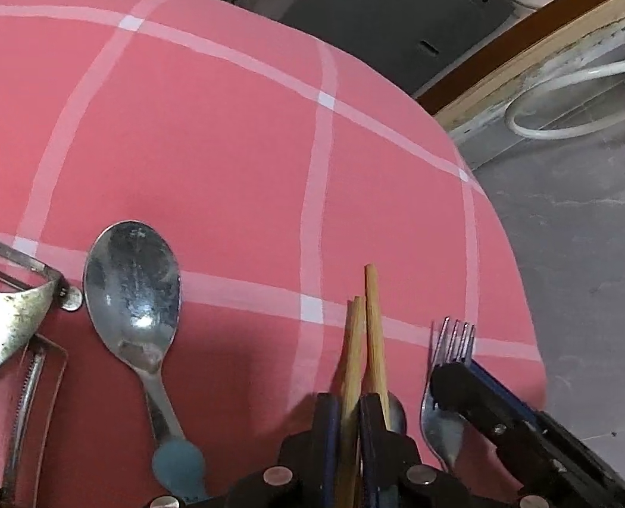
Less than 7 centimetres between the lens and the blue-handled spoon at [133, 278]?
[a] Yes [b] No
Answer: [b] No
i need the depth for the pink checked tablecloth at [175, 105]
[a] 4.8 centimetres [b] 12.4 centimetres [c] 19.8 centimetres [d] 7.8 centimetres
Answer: [b] 12.4 centimetres
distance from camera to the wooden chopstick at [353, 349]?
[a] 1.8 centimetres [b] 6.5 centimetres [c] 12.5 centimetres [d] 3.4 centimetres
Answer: [c] 12.5 centimetres
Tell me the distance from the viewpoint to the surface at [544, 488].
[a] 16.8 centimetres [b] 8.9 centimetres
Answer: [b] 8.9 centimetres
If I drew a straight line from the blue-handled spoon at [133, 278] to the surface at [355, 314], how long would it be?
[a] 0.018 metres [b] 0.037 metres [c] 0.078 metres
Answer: [c] 0.078 metres
